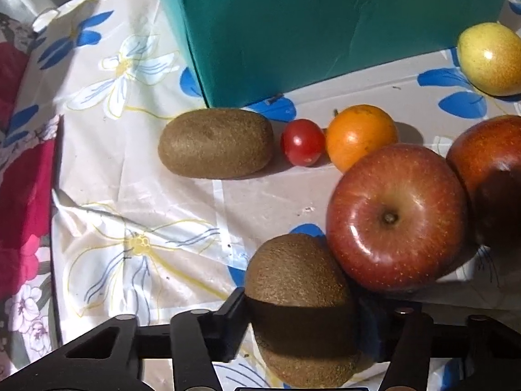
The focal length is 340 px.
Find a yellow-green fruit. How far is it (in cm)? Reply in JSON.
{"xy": [495, 59], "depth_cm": 19.9}
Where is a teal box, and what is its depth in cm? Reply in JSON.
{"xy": [275, 3], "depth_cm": 16.4}
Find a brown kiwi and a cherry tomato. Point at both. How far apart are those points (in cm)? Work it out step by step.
Brown kiwi: at (216, 143), depth ≈ 17.1 cm
Cherry tomato: at (302, 139), depth ≈ 18.3 cm
Offset in the image plane ≈ 4.5 cm
Depth offset = 18.3 - 17.1 = 1.2 cm
Straight-line distance = √(offset in the image plane² + depth offset²) = √(4.5² + 1.2²) = 4.7 cm
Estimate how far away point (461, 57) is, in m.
0.219
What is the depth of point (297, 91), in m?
0.231
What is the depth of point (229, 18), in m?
0.161
